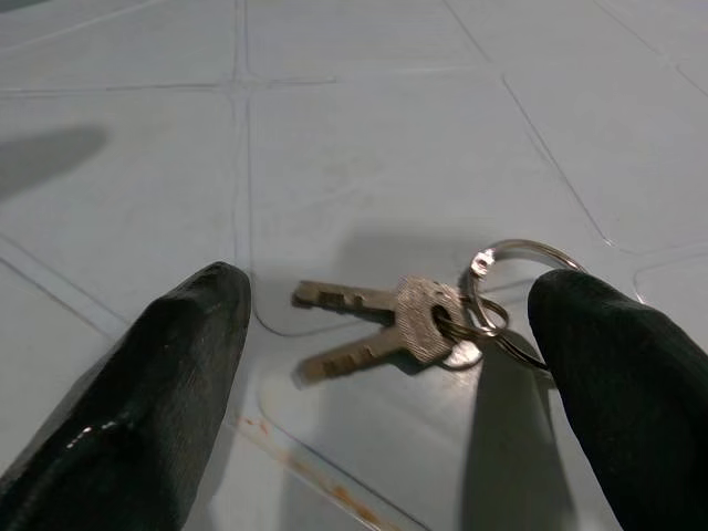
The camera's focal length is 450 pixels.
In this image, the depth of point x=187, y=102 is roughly sixteen centimetres.
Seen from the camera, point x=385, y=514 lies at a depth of nine centimetres.
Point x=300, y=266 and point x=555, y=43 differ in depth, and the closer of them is point x=300, y=266.
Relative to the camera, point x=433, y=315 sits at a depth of eleven centimetres.
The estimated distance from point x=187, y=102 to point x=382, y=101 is seven centimetres.
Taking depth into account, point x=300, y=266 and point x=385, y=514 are six centimetres apart.
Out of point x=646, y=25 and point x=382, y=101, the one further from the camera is point x=646, y=25.
